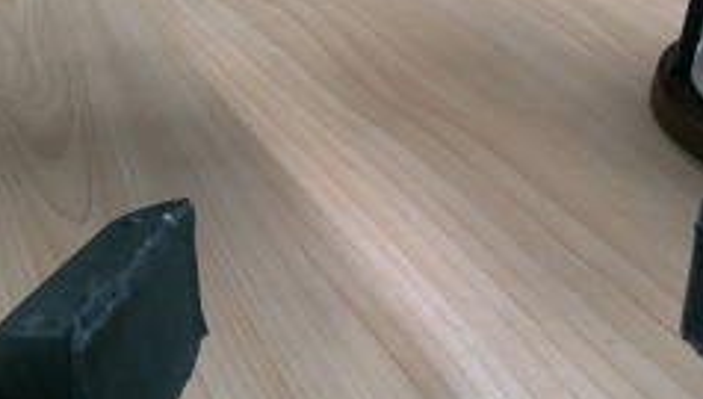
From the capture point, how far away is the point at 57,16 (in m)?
0.317

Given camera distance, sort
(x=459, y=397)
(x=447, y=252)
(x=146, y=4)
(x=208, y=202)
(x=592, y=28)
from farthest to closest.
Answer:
(x=146, y=4) > (x=592, y=28) > (x=208, y=202) > (x=447, y=252) > (x=459, y=397)

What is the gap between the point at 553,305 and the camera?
16.7 centimetres

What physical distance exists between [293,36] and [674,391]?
0.696ft

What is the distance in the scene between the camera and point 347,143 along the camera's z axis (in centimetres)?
22.6

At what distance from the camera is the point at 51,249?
0.194 meters

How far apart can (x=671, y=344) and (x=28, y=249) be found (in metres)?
0.181

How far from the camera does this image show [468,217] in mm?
195

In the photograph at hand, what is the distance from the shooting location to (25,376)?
0.207 ft

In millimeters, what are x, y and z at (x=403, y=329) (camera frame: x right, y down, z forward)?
(13, 33, 164)

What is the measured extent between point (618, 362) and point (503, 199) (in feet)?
0.209

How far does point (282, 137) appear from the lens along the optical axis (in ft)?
0.759

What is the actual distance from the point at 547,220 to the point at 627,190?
3.1 centimetres

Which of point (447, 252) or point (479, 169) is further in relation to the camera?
point (479, 169)

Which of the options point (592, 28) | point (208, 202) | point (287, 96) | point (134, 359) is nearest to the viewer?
point (134, 359)

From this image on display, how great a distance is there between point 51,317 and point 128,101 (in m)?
0.205

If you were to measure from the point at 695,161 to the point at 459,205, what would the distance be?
8.4 centimetres

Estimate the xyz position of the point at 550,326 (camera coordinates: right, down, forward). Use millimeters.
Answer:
(51, 33, 162)

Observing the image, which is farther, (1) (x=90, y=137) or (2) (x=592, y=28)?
(2) (x=592, y=28)

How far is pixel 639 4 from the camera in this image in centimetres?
29.9

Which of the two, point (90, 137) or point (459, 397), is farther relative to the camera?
point (90, 137)

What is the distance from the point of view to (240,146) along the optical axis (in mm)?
228

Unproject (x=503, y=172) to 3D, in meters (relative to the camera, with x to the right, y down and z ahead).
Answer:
(0.050, -0.009, 0.209)
